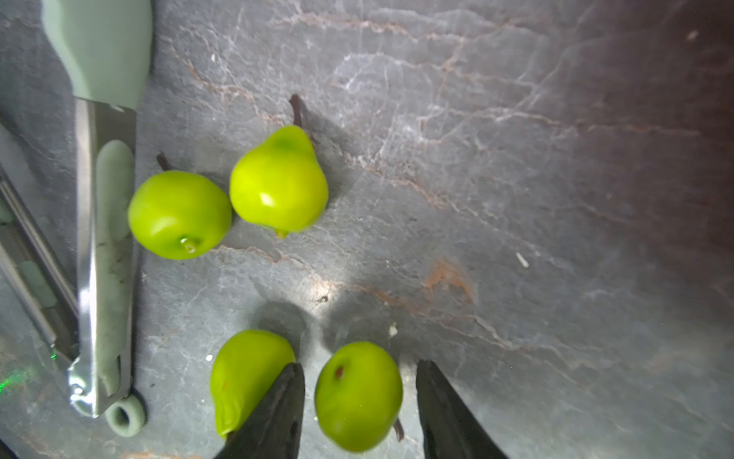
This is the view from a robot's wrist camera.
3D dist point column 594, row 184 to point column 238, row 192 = 11 cm
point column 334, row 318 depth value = 11 cm
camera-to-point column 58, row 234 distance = 14 cm
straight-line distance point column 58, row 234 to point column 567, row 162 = 23 cm
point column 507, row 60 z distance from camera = 8 cm
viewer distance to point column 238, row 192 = 8 cm
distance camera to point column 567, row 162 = 8 cm
